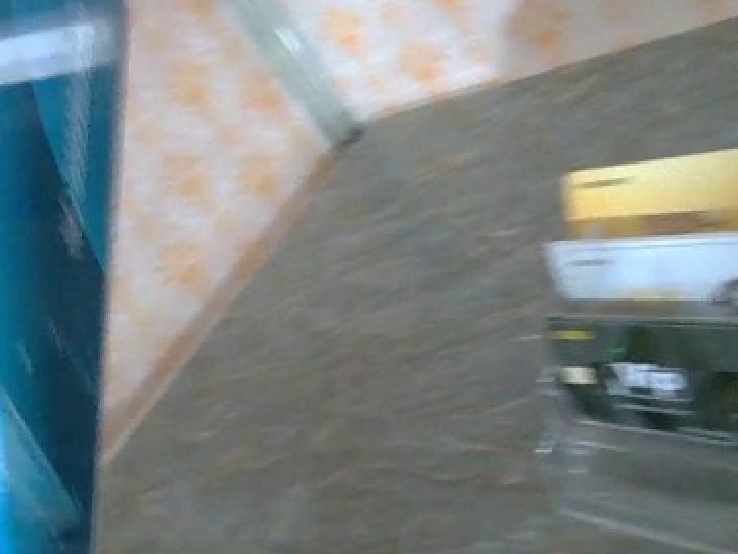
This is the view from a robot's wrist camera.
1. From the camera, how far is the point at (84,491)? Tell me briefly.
About 10.4 cm from the camera.
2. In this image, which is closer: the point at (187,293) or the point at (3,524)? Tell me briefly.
Going with the point at (3,524).
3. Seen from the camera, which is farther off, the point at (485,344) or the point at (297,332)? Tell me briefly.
The point at (297,332), by depth.
